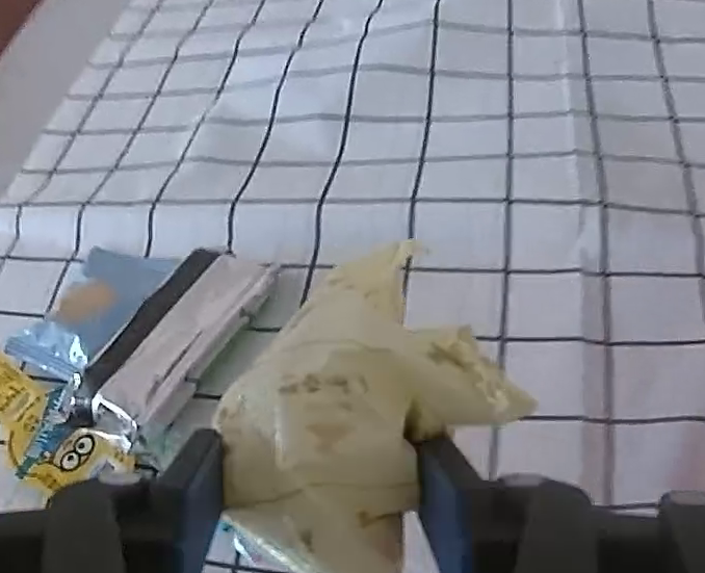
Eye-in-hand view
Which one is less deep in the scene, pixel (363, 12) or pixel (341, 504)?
Pixel (341, 504)
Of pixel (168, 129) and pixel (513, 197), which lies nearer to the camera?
Pixel (513, 197)
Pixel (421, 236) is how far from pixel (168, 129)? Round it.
8 in
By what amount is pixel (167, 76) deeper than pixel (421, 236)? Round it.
6 in
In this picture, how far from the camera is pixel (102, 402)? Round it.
12 in
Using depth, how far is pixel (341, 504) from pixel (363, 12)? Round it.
18 in
